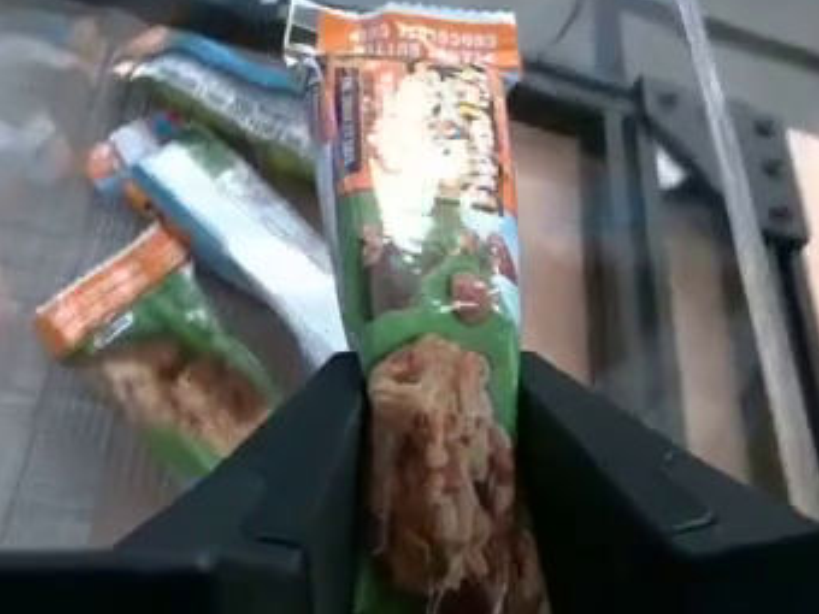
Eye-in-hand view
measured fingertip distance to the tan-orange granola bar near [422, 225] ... 1.0 inches
